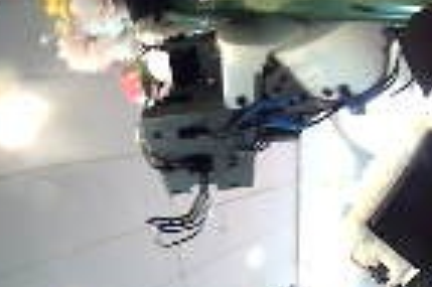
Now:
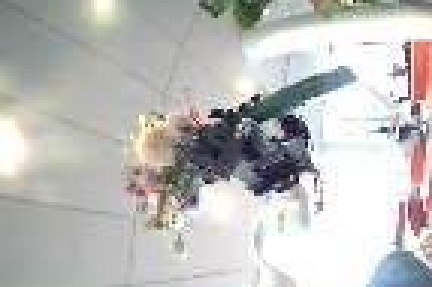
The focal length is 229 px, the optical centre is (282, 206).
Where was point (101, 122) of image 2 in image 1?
[109, 65]
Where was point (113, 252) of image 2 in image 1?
[151, 190]
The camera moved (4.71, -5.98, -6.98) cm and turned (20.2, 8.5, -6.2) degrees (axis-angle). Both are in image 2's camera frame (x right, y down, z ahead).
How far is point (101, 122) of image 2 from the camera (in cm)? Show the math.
Same point in image 1: (109, 65)
Lens distortion: too large to triangulate
Estimated depth ~ 136.9 cm
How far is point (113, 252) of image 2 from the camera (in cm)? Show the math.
Same point in image 1: (151, 190)
Lens distortion: too large to triangulate
Estimated depth ~ 153.3 cm
